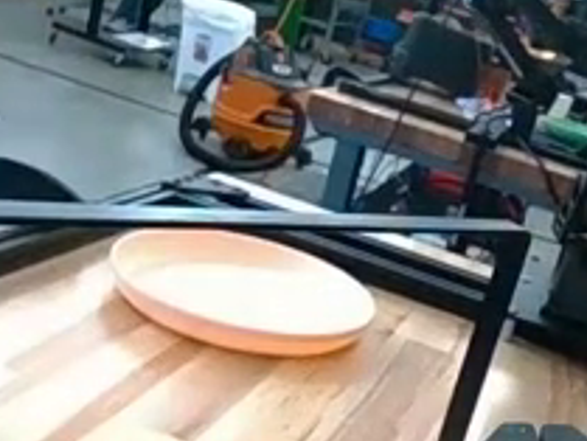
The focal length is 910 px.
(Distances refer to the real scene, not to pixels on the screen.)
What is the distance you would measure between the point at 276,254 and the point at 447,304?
0.155 meters

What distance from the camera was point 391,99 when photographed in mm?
2067

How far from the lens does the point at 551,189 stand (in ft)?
5.740

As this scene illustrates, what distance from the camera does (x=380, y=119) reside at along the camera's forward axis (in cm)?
188.5

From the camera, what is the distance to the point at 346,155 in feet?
6.522

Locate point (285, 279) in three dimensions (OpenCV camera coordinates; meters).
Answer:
(-0.004, 0.049, 0.753)

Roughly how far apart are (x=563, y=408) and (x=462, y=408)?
0.346 metres

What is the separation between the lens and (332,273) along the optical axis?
0.755m

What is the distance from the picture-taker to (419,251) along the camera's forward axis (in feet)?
2.890

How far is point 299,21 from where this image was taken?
527.3 cm

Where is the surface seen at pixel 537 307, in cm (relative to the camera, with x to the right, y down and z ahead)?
(21.2, 7.4, 76.4)

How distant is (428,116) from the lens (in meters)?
2.011

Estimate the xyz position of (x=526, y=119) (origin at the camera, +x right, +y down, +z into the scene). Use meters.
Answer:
(0.514, -0.224, 1.975)

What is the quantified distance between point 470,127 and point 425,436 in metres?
1.530

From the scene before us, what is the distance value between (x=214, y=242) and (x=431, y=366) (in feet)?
0.773

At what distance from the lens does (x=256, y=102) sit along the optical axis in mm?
4885

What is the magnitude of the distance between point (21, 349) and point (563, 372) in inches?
15.74
